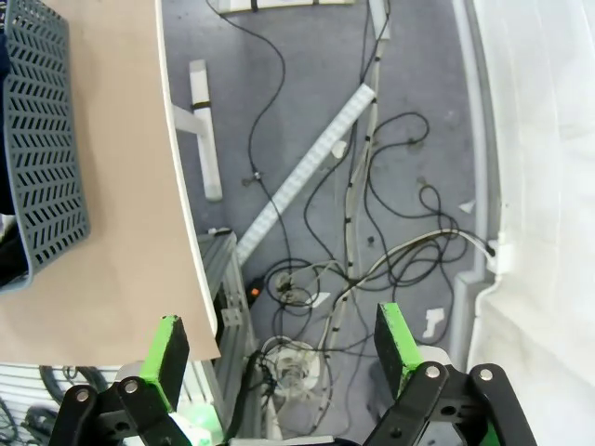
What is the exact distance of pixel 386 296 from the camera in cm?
133.7

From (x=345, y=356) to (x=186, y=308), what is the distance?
3.823 ft

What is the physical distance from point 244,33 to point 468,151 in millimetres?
983

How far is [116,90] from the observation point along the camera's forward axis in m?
0.307

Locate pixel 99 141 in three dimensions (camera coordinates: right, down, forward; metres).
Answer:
(-0.218, -0.099, 0.319)

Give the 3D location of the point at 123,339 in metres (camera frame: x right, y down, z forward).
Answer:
(-0.219, 0.136, 0.373)

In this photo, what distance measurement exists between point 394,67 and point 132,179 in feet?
3.714

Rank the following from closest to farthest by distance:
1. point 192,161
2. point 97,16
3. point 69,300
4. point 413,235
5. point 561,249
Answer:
point 97,16 < point 69,300 < point 561,249 < point 192,161 < point 413,235

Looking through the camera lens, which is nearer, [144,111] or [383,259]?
[144,111]

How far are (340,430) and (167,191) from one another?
1596 mm

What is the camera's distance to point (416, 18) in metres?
1.099

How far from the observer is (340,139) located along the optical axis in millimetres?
1200

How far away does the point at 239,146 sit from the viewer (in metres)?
1.193

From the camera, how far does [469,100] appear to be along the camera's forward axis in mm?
1182

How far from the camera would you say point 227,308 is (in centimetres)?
108.2

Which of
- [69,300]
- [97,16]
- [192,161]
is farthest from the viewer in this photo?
[192,161]

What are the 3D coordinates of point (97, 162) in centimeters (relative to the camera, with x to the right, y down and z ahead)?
(-22.1, -7.7, 32.4)

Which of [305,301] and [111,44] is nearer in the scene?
[111,44]

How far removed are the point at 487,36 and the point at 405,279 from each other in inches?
41.52

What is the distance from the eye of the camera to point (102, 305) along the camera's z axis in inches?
14.24

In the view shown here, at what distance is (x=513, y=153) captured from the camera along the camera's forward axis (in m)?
1.069

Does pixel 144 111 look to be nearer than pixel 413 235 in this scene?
Yes

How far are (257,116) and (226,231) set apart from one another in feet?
1.430
